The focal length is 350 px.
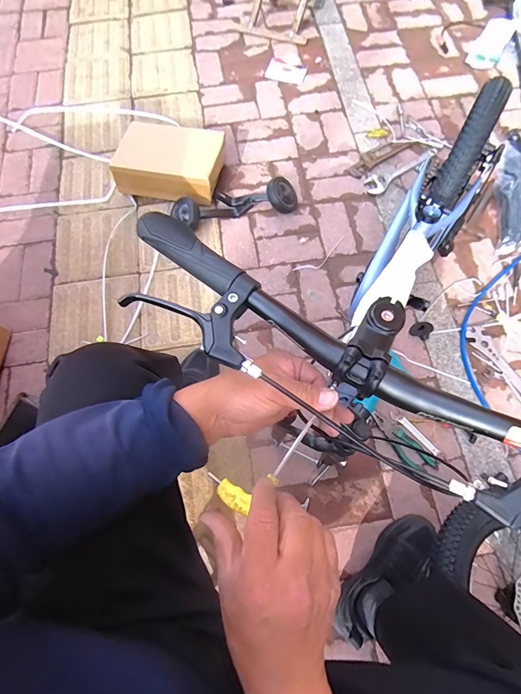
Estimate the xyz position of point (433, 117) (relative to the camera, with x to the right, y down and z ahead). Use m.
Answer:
(0.620, -0.823, 1.257)

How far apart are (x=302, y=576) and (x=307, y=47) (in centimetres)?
181.8

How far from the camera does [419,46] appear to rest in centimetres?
140.6

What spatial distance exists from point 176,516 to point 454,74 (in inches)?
69.11

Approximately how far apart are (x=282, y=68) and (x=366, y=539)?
1.64 metres

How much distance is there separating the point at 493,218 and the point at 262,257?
0.72 metres

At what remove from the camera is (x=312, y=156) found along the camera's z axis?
1.20 meters

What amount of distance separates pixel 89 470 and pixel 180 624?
220 mm

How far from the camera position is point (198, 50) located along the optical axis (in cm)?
144.6

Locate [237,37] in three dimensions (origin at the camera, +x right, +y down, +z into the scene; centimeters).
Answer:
(-9.7, -132.2, 149.5)

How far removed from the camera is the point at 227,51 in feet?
4.71

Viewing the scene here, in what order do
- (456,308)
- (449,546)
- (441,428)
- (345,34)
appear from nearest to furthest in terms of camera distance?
(449,546)
(441,428)
(456,308)
(345,34)

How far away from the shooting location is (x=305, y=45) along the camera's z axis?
4.681 feet

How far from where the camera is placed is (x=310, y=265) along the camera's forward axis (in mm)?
1045

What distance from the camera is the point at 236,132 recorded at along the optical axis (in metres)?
1.25

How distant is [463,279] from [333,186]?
1.642 feet

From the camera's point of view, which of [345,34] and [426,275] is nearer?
[426,275]

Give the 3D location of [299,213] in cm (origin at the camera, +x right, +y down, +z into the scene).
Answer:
(12.3, -42.5, 111.7)

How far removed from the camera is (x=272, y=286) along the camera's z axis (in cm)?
101.3

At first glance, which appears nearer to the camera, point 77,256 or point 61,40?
point 77,256

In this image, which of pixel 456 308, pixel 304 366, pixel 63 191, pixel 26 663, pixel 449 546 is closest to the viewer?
pixel 26 663

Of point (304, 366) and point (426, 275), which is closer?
point (304, 366)

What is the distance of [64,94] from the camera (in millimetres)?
1406
